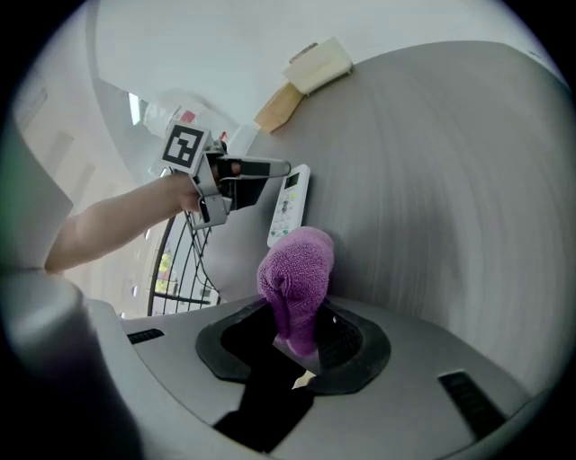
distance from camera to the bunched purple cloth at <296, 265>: 82 millimetres
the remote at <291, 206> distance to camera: 183 millimetres
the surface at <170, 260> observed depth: 1685 millimetres
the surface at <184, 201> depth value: 172 millimetres
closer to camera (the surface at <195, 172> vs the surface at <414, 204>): the surface at <414, 204>
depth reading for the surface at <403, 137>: 121 millimetres
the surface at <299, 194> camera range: 181 millimetres
